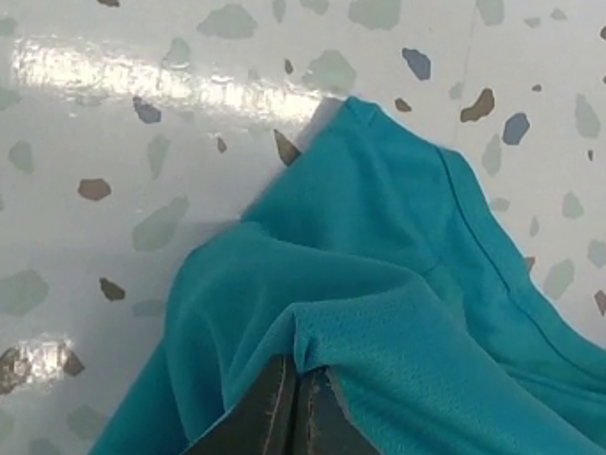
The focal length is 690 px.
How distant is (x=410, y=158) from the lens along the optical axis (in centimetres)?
27.8

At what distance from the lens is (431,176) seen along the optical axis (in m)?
0.283

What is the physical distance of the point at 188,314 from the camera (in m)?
0.227

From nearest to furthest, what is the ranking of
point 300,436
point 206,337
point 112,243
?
point 300,436 < point 206,337 < point 112,243

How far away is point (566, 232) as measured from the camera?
319 mm

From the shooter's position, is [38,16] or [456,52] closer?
[38,16]

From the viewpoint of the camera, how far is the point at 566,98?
12.09 inches

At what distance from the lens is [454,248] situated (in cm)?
29.3

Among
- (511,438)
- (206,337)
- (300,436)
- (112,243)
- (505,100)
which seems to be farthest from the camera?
(505,100)

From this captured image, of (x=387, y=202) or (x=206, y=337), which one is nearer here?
(x=206, y=337)

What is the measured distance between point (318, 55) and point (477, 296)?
0.410ft

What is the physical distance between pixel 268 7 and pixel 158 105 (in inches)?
2.08

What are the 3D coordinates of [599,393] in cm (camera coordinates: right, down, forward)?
(14.7, 8.2, 33.1)

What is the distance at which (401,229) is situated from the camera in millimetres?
274

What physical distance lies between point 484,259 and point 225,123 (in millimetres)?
128

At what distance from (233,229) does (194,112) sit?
1.71 inches

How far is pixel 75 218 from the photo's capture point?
23.5cm

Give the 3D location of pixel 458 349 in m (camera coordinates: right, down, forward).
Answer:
(0.036, 0.028, 0.157)

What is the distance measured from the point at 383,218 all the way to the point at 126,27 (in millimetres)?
116

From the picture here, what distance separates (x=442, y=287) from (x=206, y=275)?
10.9 centimetres

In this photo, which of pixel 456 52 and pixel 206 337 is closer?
pixel 206 337

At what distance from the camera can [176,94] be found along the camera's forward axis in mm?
242

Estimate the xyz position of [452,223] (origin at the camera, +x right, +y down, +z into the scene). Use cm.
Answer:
(6.4, -0.1, 29.0)
